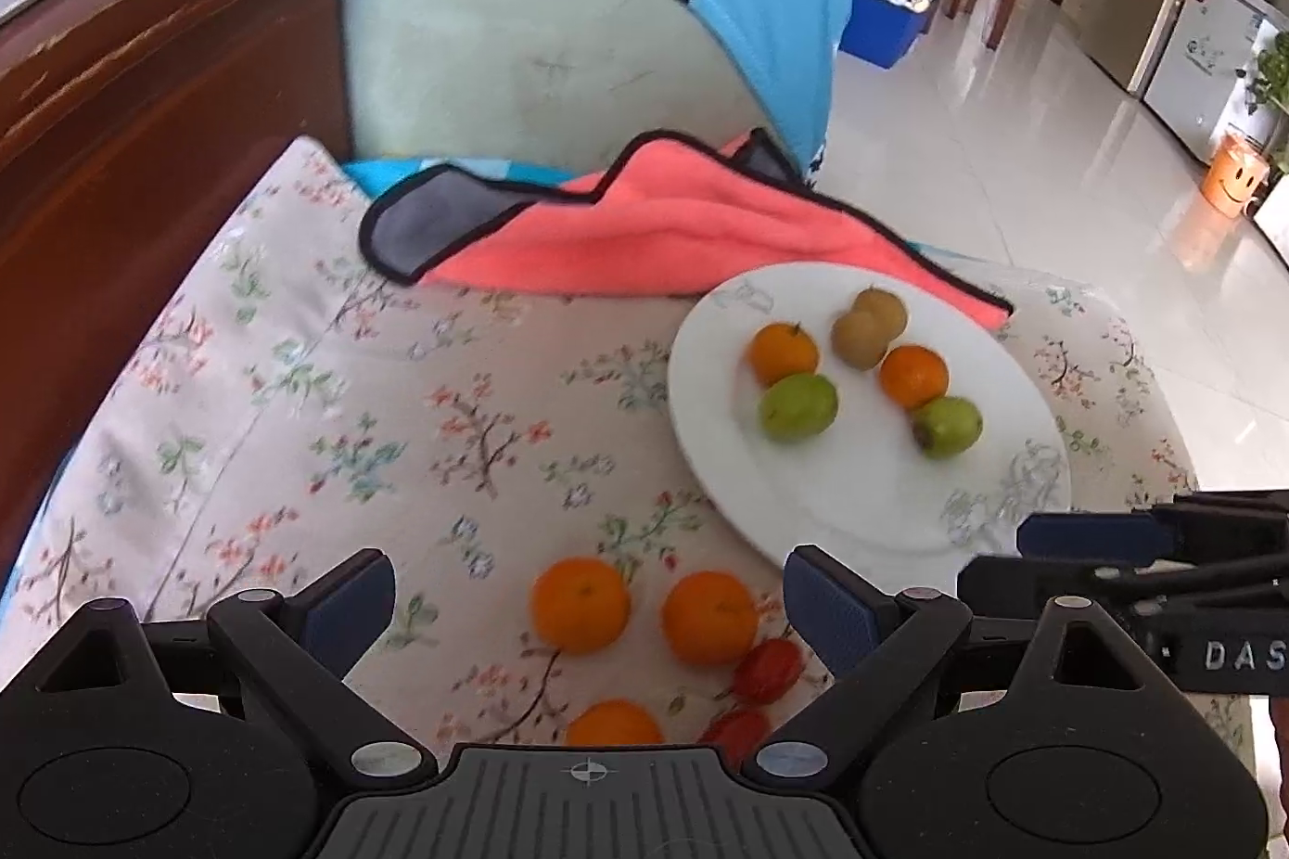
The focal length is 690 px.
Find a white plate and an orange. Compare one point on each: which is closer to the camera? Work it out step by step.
White plate: at (906, 518), depth ~ 27.0 cm
Orange: at (581, 601), depth ~ 21.7 cm
Comparison: 21.7 < 27.0
Answer: orange
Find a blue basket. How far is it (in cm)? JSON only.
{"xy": [880, 32], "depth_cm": 148.2}
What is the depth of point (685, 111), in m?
0.399
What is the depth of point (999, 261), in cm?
102.7
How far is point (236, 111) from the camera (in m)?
0.295
